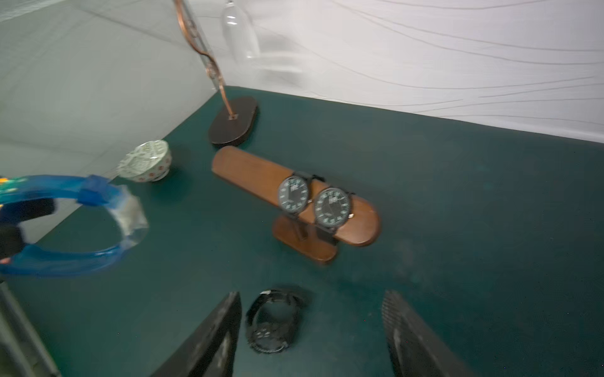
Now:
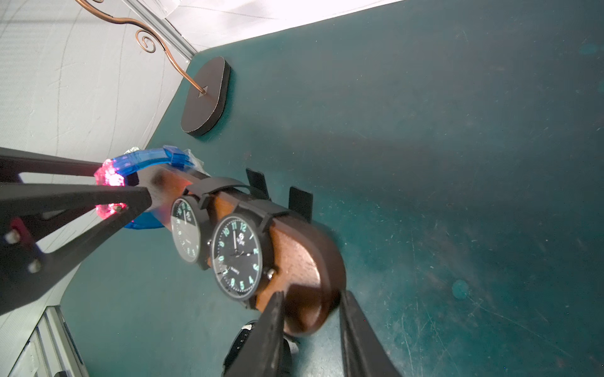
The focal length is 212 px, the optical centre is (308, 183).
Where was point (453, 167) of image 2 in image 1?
[415, 211]
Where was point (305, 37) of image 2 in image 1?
[324, 108]
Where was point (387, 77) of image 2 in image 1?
[379, 151]
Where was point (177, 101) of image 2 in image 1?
[199, 116]
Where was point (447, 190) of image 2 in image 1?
[411, 223]
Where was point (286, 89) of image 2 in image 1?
[306, 137]
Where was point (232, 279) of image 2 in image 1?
[325, 218]
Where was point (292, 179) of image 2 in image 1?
hidden
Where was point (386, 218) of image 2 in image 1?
hidden
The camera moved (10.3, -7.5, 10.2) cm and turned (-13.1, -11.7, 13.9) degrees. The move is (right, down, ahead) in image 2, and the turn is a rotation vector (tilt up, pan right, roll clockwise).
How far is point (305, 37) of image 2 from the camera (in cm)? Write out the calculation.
In image 1: (324, 108)
Lens distortion: small, but non-square pixels can throw off triangulation
Depth ~ 44.4 cm
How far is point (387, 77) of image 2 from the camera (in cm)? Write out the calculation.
In image 1: (379, 151)
Lens distortion: small, but non-square pixels can throw off triangulation
Depth ~ 30.9 cm
